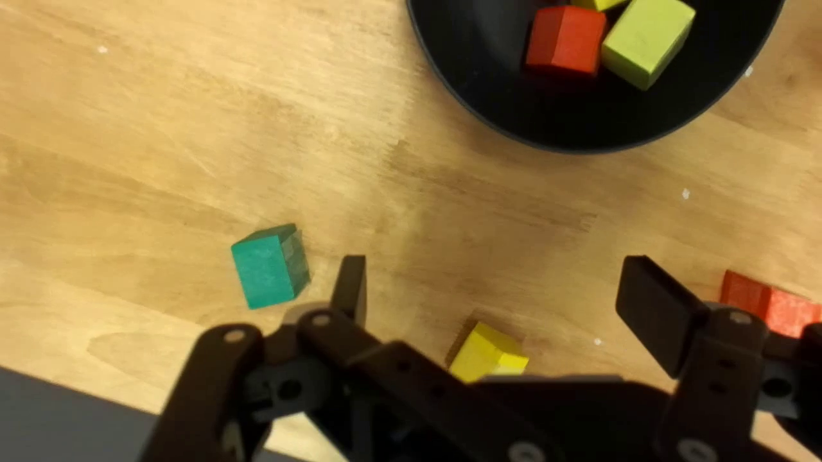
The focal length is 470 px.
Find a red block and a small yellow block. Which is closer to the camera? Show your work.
Red block: pixel (569, 26), depth ≈ 23.5 cm
Small yellow block: pixel (489, 355), depth ≈ 27.4 cm
Comparison: 23.5 < 27.4
Closer: red block
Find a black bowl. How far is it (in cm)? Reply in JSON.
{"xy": [566, 116], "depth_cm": 24.9}
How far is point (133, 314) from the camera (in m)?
0.30
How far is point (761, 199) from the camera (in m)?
0.29
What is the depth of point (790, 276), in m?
0.30
